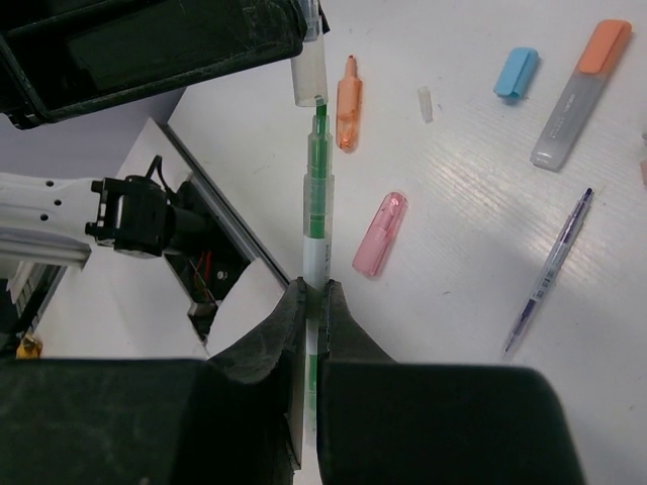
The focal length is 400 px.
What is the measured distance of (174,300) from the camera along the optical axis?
575 millimetres

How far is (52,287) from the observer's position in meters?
0.835

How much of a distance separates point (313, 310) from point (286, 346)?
1.03 inches

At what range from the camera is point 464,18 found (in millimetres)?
382

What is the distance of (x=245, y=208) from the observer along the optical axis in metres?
0.521

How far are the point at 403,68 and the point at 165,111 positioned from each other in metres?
0.482

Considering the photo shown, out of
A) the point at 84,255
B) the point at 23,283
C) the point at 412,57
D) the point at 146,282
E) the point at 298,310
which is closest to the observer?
the point at 298,310

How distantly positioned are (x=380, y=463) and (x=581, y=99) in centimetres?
35.2

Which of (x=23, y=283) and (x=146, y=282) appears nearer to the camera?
(x=146, y=282)

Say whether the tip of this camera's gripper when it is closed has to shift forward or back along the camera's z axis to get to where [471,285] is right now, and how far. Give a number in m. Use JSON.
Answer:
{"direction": "forward", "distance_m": 0.185}

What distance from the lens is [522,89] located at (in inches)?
13.03

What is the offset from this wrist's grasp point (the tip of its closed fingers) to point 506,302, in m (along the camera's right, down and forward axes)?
(0.145, 0.031, 0.166)

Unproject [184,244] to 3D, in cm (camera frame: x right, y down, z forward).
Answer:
(-18.9, 0.6, 50.7)

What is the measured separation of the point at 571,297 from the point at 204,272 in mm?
424

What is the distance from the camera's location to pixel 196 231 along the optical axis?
0.515 meters

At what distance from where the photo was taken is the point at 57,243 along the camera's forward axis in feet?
2.372

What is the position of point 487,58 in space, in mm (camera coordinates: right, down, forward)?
(142, -167, 361)

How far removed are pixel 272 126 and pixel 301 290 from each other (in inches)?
16.75

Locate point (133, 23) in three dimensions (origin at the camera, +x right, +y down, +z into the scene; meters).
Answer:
(-0.054, -0.059, 0.108)

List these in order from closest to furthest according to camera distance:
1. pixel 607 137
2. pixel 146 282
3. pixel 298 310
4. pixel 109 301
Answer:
pixel 298 310 → pixel 607 137 → pixel 146 282 → pixel 109 301

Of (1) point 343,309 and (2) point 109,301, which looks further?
(2) point 109,301

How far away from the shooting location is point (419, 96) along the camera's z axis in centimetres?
39.6

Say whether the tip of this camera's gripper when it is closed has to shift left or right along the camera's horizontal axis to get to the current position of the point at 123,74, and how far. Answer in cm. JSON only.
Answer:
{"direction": "left", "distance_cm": 5.6}

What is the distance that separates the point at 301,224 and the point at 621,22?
332 mm

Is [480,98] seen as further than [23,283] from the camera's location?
No

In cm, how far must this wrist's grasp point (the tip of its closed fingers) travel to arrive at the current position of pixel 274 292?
31.4

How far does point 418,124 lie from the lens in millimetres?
391
